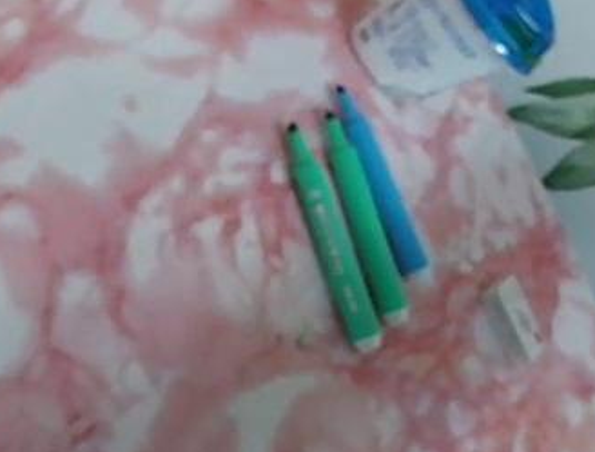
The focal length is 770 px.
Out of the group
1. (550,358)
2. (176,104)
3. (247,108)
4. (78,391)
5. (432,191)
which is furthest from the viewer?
(550,358)

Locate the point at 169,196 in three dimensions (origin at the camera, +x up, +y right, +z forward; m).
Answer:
(0.013, -0.056, 0.337)

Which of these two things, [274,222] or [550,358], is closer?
[274,222]

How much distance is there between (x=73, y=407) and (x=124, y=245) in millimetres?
73

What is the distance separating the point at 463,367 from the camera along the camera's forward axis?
1.485 ft

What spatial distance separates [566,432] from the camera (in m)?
0.52

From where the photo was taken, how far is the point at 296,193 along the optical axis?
0.40 meters

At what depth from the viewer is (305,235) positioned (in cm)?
39.3

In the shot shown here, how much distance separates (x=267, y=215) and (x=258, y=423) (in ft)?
0.34

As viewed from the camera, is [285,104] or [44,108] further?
[285,104]

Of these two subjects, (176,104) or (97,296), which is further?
(176,104)

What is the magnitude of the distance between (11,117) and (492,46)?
276 mm

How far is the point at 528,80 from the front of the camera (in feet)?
2.23

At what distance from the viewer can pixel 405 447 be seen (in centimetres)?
38.8

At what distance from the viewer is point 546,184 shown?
0.70 m

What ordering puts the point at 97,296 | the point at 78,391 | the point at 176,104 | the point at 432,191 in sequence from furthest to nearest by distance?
the point at 432,191
the point at 176,104
the point at 97,296
the point at 78,391

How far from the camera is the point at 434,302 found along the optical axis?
17.90 inches

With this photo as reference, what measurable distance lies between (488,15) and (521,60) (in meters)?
0.04

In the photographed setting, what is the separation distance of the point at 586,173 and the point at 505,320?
25.2 cm

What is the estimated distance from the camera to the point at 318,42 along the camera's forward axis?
464mm

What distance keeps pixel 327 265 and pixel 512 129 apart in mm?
315

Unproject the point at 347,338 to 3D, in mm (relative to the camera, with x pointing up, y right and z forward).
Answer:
(-56, 25, 386)

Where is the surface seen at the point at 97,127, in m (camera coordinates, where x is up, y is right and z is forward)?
(0.042, -0.086, 0.320)
